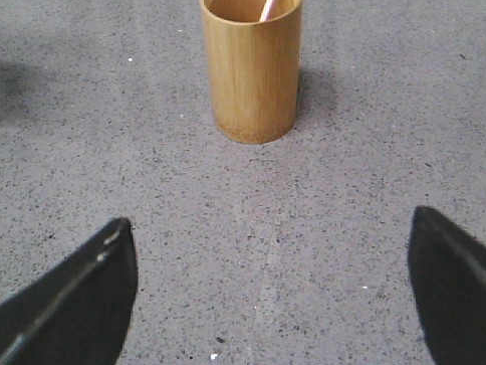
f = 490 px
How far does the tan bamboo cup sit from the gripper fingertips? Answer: approx. 26.9 cm
